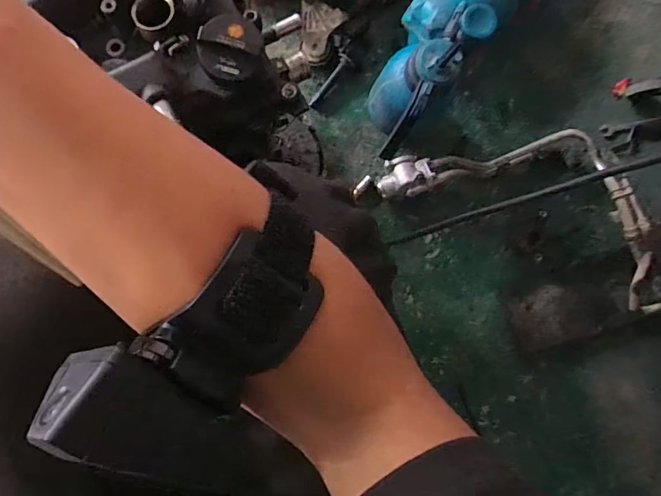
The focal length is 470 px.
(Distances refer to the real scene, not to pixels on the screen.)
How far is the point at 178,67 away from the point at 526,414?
1.015m

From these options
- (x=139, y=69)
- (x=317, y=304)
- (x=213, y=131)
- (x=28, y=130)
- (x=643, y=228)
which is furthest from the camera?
(x=643, y=228)

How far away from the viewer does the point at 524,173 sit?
107.1 centimetres

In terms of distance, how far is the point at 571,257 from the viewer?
1117 mm

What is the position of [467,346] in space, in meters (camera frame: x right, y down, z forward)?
(0.320, 0.229, 1.130)

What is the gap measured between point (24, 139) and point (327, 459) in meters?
0.149

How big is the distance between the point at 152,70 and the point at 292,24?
0.244m

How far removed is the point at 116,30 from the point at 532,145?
0.869 m

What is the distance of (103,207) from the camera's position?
13.3cm

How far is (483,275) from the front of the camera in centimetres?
110.6

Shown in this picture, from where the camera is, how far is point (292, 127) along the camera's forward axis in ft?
3.150

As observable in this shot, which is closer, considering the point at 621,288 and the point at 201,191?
the point at 201,191

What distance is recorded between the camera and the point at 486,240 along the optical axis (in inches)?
42.75

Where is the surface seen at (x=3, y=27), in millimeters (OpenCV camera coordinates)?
(-85, -57, 116)

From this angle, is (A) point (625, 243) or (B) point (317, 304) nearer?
(B) point (317, 304)

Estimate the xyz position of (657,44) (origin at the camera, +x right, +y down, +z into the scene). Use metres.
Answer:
(0.710, -0.443, 1.072)

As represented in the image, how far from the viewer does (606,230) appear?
1036 mm

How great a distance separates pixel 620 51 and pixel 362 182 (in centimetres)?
65.6

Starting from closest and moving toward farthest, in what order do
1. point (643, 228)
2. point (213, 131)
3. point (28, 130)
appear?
point (28, 130) < point (213, 131) < point (643, 228)

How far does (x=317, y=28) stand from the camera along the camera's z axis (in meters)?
0.961

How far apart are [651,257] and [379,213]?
553mm

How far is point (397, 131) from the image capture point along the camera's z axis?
0.799 meters

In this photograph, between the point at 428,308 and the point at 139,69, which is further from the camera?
the point at 428,308
